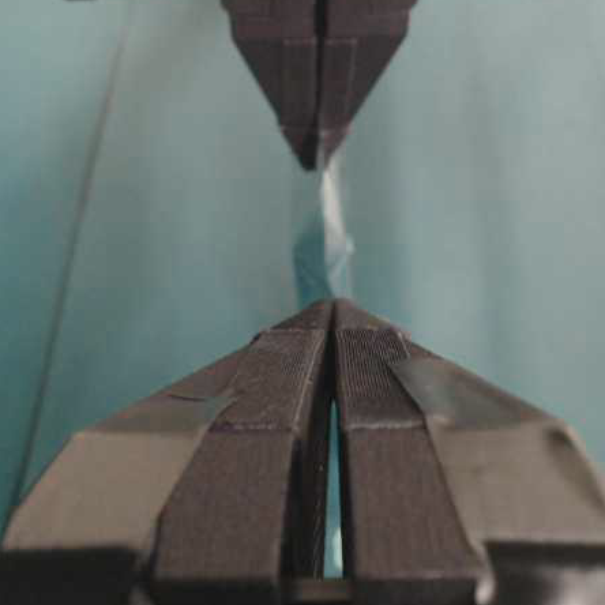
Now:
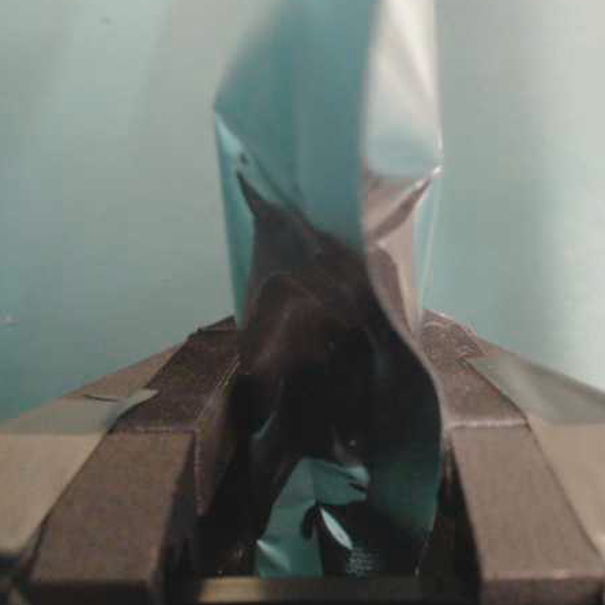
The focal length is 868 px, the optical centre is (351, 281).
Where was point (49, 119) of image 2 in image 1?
[217, 277]
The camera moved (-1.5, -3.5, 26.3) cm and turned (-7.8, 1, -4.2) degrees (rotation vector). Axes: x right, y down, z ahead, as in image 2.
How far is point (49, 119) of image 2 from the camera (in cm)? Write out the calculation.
Same point in image 1: (217, 277)
Lens distortion: small
Corrected for the turn = (217, 277) rotated by (7.8, -1, 4.2) degrees = (205, 147)
Shift in x = 205 − 49 = 156 px
Pixels from centre = 205 − 351 = -146 px
Depth = (focal length × move right − pixels from centre × move ahead) ÷ shift = (868 × (-1.5) − (-146) × 26.3) ÷ 156 = (-1302 − (-3839.8)) ÷ 156 = 2537.8 ÷ 156 = 16.3 cm
